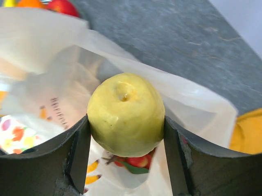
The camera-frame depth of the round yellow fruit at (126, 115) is 0.12 m.
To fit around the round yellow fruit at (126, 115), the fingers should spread 0.06 m.
